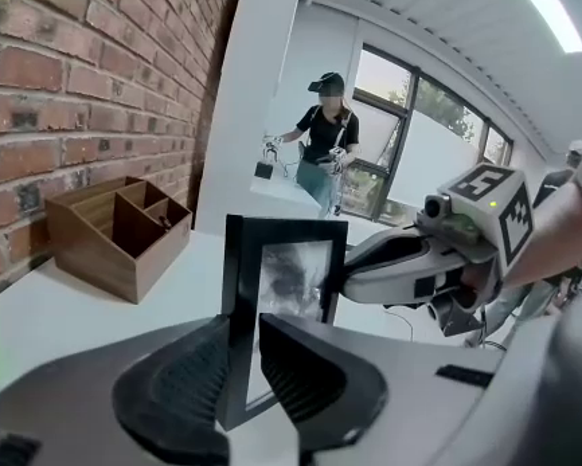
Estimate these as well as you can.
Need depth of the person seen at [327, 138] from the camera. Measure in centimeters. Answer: 139.5
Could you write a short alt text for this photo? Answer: A gripper's-eye view of a black picture frame on a white table beside a brick wall, with people in the background.
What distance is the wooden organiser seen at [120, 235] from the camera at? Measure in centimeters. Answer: 26.0
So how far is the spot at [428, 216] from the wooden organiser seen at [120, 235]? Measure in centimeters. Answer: 42.3
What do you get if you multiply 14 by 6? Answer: Multiplying 14 by 6 gives 84.
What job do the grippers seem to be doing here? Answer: They seem to be handling a black picture frame over a white table.
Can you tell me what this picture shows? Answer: It shows dark gripper jaws in front of a black photo frame, with a wooden organiser by a brick wall, another gripper device on the right, and a woman in a black cap and top near the windows.
